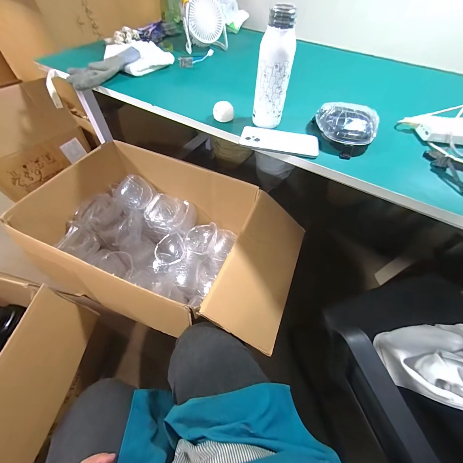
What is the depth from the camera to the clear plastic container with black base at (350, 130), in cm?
47.1
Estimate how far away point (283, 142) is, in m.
0.47
